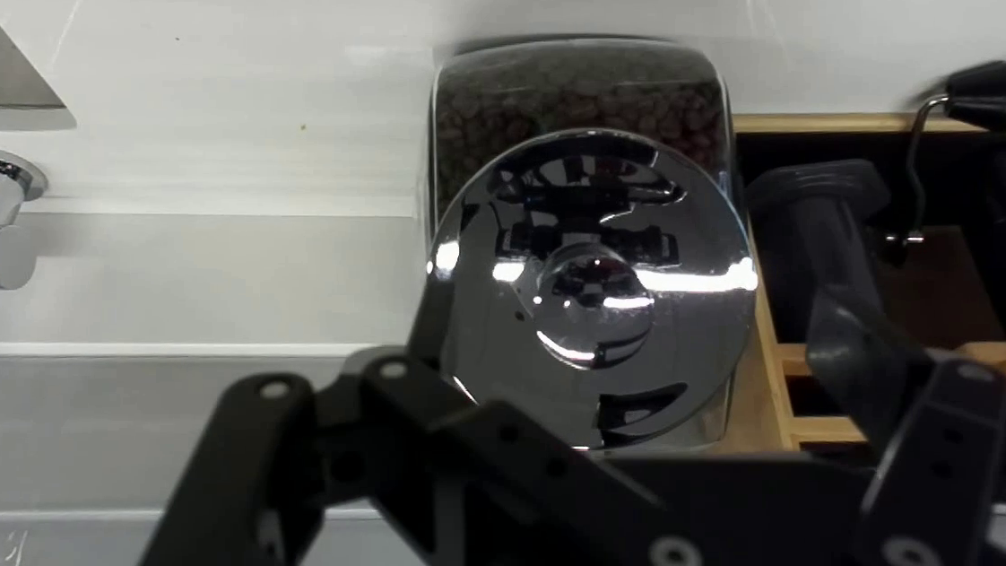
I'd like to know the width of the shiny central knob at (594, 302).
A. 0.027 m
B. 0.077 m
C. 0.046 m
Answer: C. 0.046 m
